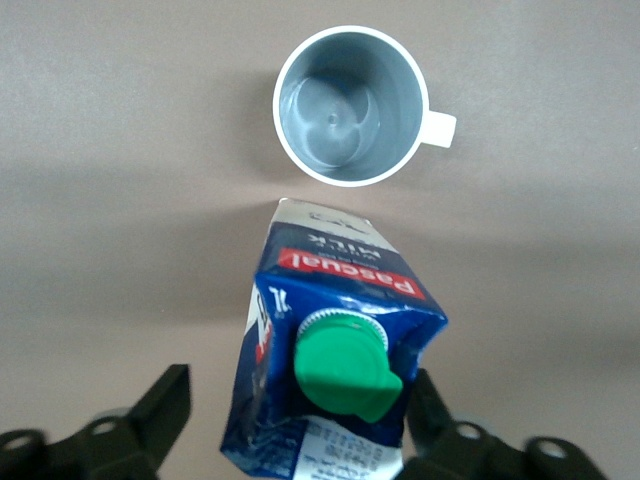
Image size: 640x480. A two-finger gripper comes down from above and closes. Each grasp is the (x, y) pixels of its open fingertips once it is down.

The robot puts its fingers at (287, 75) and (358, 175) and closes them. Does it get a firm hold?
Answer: Yes

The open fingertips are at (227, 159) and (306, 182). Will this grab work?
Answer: No

